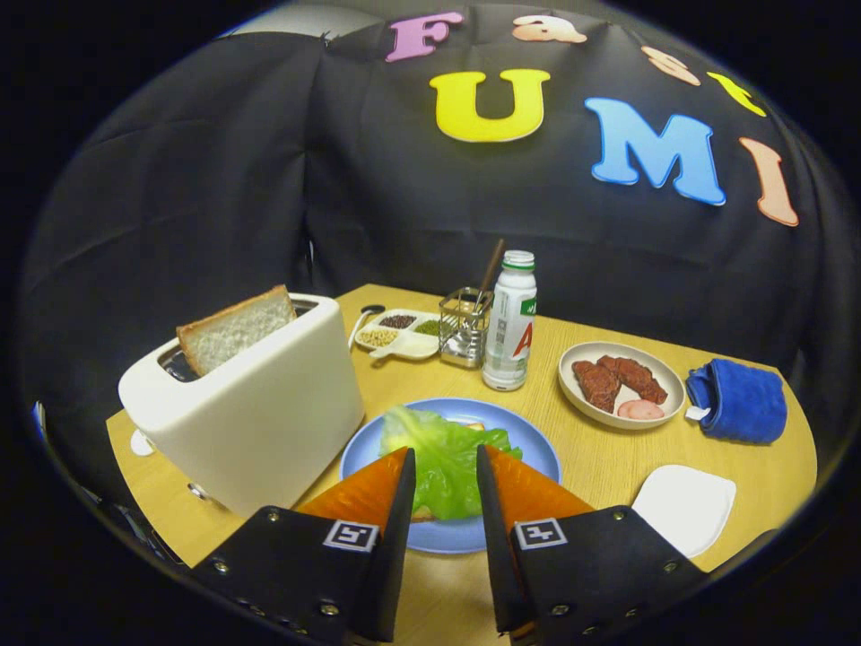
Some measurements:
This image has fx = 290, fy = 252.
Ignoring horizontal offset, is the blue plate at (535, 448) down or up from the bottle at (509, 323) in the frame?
down

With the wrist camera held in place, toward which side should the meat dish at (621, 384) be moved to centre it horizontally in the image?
left

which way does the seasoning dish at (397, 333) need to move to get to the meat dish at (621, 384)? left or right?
right

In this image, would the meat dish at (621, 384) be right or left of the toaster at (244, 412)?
right

